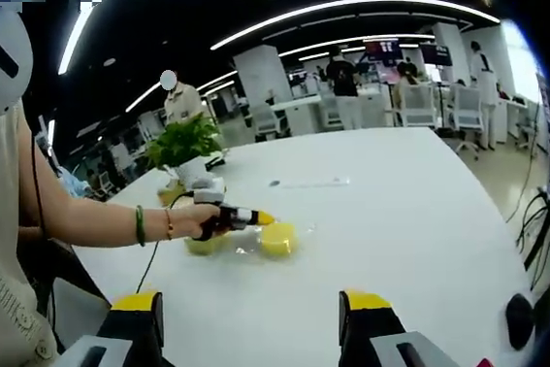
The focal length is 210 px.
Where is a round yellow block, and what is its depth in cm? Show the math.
Position in the image: (279, 241)
Edge pixels: (261, 239), (296, 239)
Span in pixels = 296 - 261 = 35 px
Actual span ≈ 7.0 cm
Distance from the camera = focal length × actual span / span in pixels = 210 × 7.0 / 35 = 42.0 cm
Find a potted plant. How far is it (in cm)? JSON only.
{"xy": [182, 145], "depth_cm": 84.7}
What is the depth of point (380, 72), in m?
2.20
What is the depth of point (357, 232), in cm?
38.1
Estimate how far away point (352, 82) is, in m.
2.14
